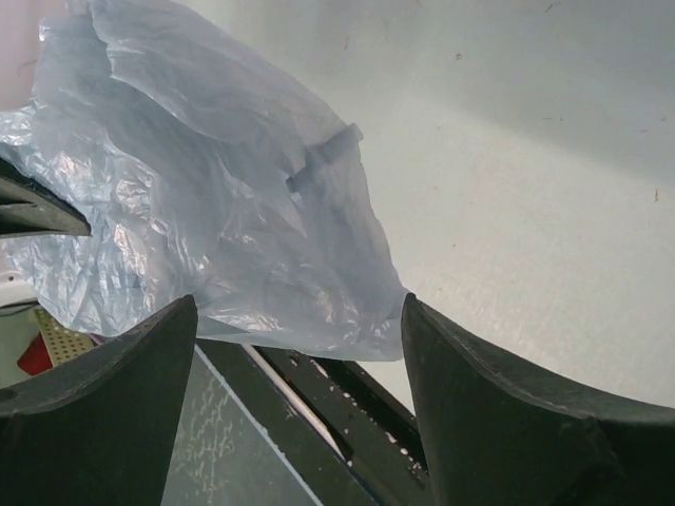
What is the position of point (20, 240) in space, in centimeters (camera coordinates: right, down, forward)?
(-21.7, -0.8, 29.3)

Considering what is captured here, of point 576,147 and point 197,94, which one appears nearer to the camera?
point 197,94

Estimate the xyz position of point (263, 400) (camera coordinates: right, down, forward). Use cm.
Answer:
(-8.1, 15.8, 48.4)

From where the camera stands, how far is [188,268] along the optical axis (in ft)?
0.601

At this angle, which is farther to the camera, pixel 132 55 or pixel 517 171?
pixel 517 171

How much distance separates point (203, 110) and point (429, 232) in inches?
7.78

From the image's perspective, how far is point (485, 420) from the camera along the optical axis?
85 mm

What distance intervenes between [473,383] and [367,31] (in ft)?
1.080

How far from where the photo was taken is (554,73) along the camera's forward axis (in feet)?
0.878

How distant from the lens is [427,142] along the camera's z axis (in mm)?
327

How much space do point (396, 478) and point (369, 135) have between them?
27.5cm

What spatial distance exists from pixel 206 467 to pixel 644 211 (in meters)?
0.565

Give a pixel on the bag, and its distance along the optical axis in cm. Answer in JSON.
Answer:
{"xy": [199, 211], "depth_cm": 18.3}

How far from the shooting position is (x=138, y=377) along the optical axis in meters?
0.092

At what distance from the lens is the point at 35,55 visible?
0.649 m

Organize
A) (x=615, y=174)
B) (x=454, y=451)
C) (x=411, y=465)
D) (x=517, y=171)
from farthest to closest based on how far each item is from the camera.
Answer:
(x=411, y=465) → (x=517, y=171) → (x=615, y=174) → (x=454, y=451)

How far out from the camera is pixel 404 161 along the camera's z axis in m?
0.343

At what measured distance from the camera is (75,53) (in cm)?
20.3
